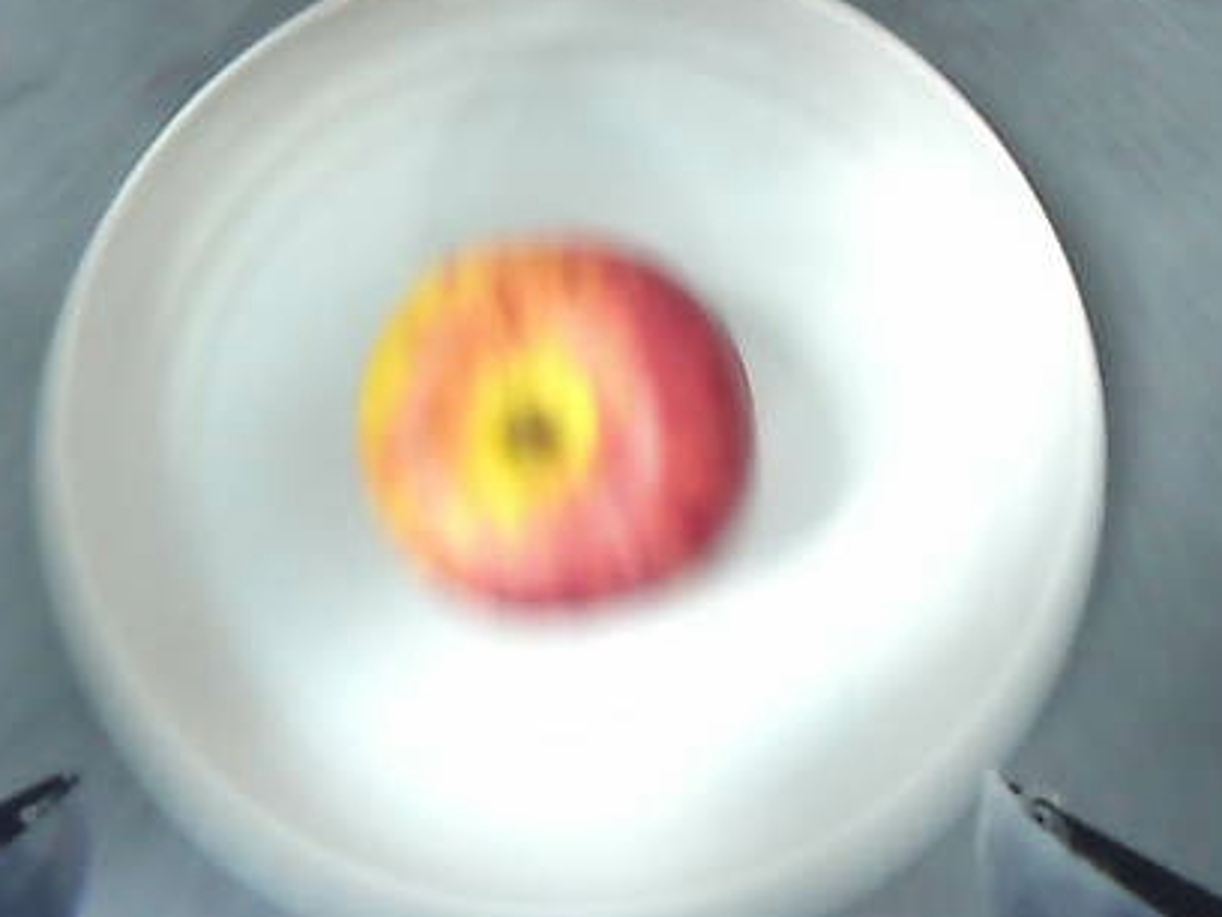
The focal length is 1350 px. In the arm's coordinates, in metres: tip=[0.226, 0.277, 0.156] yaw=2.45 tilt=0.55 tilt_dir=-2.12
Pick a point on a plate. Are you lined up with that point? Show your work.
Plate: at (630, 786)
Where the gripper would land: (613, 798)
Error right in the image ~ 0.003 m
Error up in the image ~ 0.003 m
Image right, in the arm's axes = (cos(yaw), sin(yaw)) = (cos(2.45), sin(2.45)) = (-0.770, 0.638)
Image up, in the arm's axes = (-sin(yaw), cos(yaw)) = (-0.638, -0.770)
Move = error right * image right + error up * image up = 0.003 * (-0.770, 0.638) + 0.003 * (-0.638, -0.770) = (-0.004, 0.000) m
New position = tip + move = (0.226, 0.277) + (-0.004, 0.000) = (0.222, 0.277) m
Length of the move = sqrt((-0.004)**2 + 0.000**2) = 0.004 m
Lined up (within 0.02 m)? 0.004 < 0.02, so yes
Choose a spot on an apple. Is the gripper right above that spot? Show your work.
Apple: at (555, 403)
Where the gripper would land: (613, 798)
Error right in the image ~ -0.007 m
Error up in the image ~ 0.064 m
Image right, in the arm's axes = (cos(yaw), sin(yaw)) = (cos(2.45), sin(2.45)) = (-0.770, 0.638)
Image up, in the arm's axes = (-sin(yaw), cos(yaw)) = (-0.638, -0.770)
Move = error right * image right + error up * image up = -0.007 * (-0.770, 0.638) + 0.064 * (-0.638, -0.770) = (-0.035, -0.054) m
New position = tip + move = (0.226, 0.277) + (-0.035, -0.054) = (0.191, 0.223) m
Length of the move = sqrt((-0.035)**2 + (-0.054)**2) = 0.064 m
Lined up (within 0.02 m)? 0.064 >= 0.02, so no
